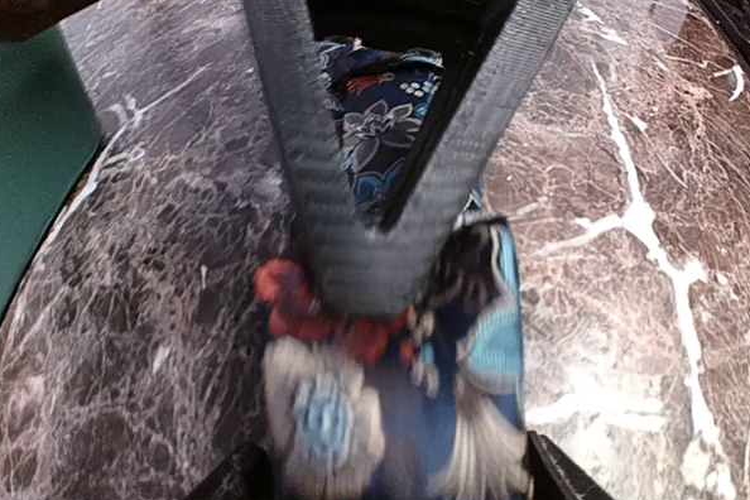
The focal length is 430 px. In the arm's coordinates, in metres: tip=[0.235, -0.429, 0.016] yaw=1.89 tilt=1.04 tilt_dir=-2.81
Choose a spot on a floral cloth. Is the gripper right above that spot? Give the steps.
Floral cloth: pixel (397, 428)
Spot straight below the gripper: (395, 463)
Error right in the picture: about 0.000 m
Error up in the picture: about 0.001 m
Picture right, in the arm's axes = (cos(yaw), sin(yaw)) = (cos(1.89), sin(1.89)) = (-0.314, 0.949)
Picture up, in the arm's axes = (-sin(yaw), cos(yaw)) = (-0.949, -0.314)
Move = error right * picture right + error up * picture up = 0.000 * (-0.314, 0.949) + 0.001 * (-0.949, -0.314) = (-0.001, 0.000) m
Target = tip + move = (0.235, -0.429) + (-0.001, 0.000) = (0.234, -0.429) m
Distance to move = sqrt((-0.001)^2 + 0.000^2) = 0.001 m
Lined up (within 0.02 m)? 0.001 < 0.02, so yes
